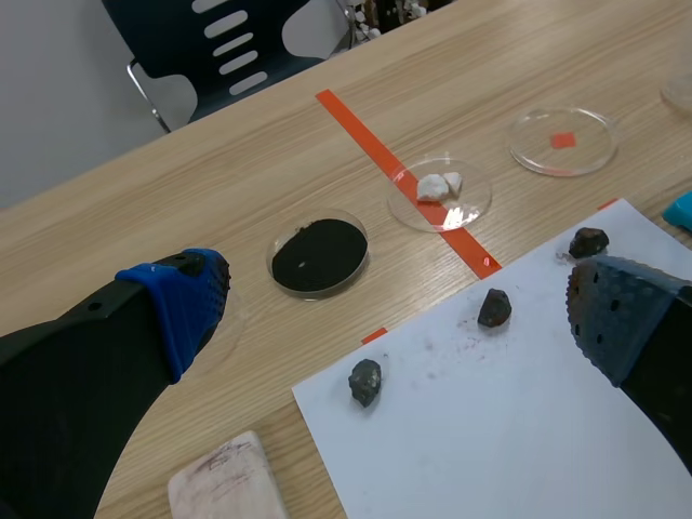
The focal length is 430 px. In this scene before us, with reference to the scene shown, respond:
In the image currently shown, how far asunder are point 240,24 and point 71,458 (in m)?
1.170

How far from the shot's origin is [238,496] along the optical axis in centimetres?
25.0

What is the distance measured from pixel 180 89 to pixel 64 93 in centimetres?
26.4

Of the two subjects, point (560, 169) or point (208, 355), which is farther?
point (560, 169)

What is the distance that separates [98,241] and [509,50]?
1.641ft

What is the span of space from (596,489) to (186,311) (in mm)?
247

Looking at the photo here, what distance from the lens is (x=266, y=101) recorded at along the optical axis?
0.527m

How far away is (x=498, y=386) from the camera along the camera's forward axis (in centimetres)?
27.3

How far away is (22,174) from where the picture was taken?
1.086 m

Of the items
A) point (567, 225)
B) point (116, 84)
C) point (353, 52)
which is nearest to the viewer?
point (567, 225)

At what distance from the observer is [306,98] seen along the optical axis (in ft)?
1.682

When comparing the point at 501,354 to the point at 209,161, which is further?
the point at 209,161

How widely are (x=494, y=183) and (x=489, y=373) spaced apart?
7.02 inches

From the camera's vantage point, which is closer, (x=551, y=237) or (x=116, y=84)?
(x=551, y=237)

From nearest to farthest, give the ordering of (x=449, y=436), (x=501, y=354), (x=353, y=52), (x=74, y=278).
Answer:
(x=449, y=436) → (x=501, y=354) → (x=74, y=278) → (x=353, y=52)

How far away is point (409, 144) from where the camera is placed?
0.428 metres

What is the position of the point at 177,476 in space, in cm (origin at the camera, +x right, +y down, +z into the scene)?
(-10.8, 13.1, 26.5)

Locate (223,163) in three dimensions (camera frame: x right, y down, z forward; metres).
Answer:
(-0.140, -0.115, 0.469)

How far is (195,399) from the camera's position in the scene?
30.8cm

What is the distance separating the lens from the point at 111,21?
3.136 ft

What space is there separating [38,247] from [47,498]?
1.571 feet

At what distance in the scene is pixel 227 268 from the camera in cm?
11.1

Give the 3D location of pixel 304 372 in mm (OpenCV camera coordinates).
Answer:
(-33, 75, 305)
